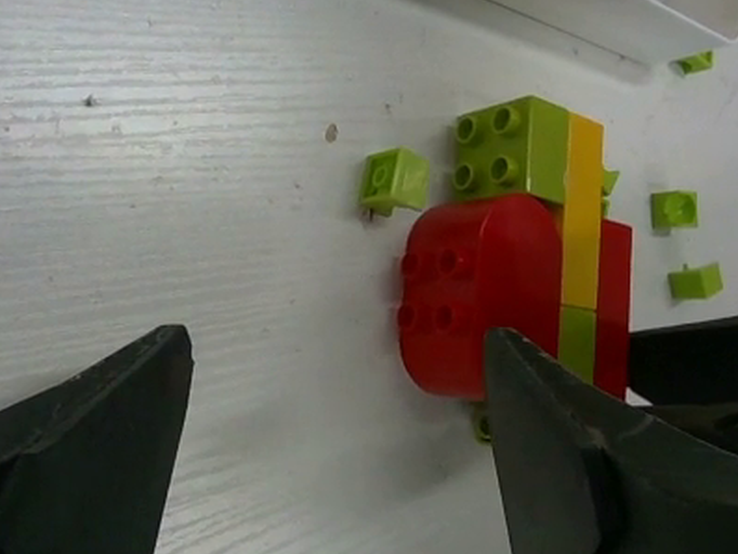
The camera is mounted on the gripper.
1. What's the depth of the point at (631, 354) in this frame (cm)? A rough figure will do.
26 cm
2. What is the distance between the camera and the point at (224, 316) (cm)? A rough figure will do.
19 cm
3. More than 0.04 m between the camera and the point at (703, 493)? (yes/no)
Yes
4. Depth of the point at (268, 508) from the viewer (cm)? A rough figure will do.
20 cm
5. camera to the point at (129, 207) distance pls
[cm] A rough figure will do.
18 cm
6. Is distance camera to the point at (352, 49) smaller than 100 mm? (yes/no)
No
